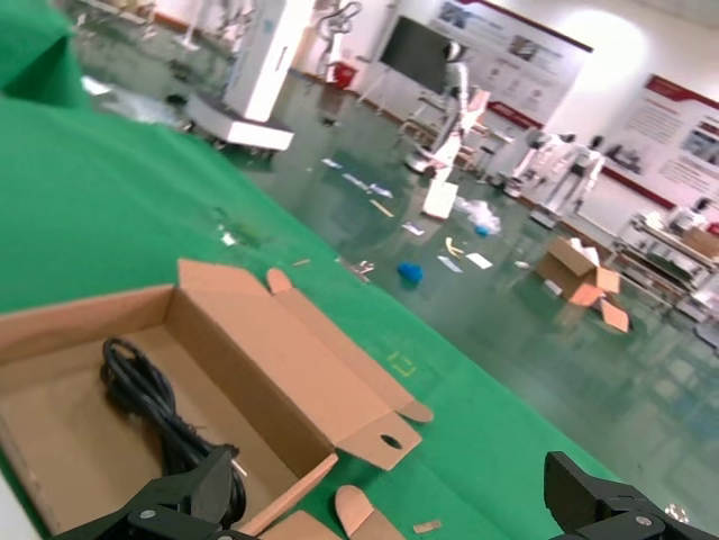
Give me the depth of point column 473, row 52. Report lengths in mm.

Along the camera's viewing axis, point column 473, row 52 is 6574 millimeters out.

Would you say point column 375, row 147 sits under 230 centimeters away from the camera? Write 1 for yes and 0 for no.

0

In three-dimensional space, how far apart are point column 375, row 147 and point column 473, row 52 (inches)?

distance from point column 375, row 147 to point column 473, row 52 is roughly 94.3 inches

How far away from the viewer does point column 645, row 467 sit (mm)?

Looking through the camera, point column 645, row 467 is about 2422 millimeters away.

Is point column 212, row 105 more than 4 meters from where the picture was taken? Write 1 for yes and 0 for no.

0

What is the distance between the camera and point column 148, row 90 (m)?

Point column 148, row 90 sits 3.413 meters from the camera.

